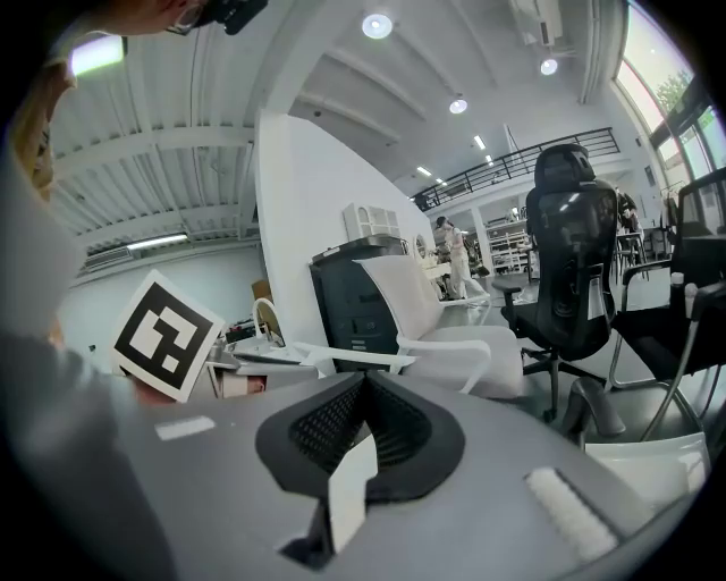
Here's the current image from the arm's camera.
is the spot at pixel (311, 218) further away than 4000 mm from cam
nope
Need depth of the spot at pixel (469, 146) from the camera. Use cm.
371.8 cm
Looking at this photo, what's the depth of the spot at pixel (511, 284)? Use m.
0.693 m
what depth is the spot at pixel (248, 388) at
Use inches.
4.6 in
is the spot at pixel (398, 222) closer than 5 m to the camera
yep
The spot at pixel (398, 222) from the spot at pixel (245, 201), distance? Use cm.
268.3 cm
